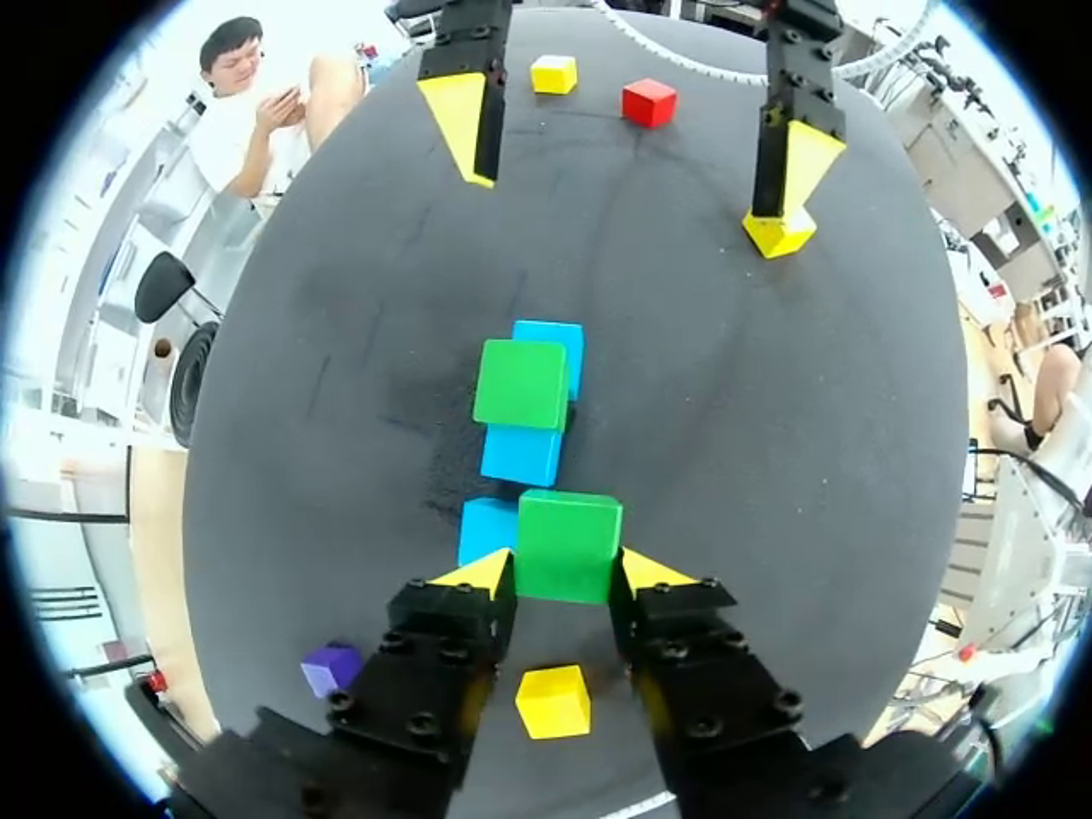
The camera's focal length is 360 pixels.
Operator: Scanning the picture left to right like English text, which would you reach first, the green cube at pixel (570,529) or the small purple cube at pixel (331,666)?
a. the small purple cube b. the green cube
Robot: a
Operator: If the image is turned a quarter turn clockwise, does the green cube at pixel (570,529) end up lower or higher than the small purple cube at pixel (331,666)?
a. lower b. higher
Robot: a
